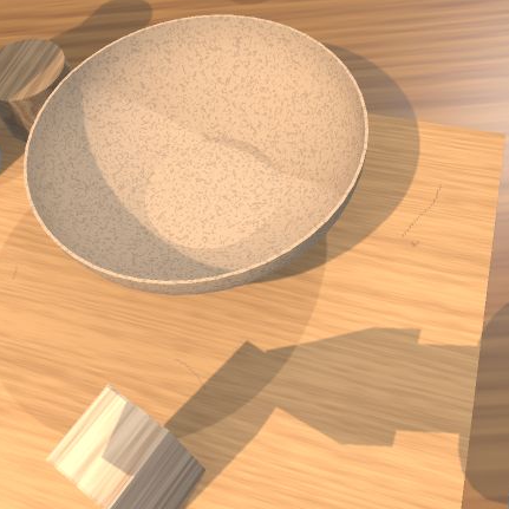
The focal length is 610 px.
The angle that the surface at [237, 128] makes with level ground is 27 deg.
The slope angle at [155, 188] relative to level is 0 deg.
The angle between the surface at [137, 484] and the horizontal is 90 deg.
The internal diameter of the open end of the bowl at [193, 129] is 0.124 metres.
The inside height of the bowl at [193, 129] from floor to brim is 0.038 metres.
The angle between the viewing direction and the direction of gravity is 30 deg.
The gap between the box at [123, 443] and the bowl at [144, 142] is 0.036 metres.
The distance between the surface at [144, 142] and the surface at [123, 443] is 0.146 metres.
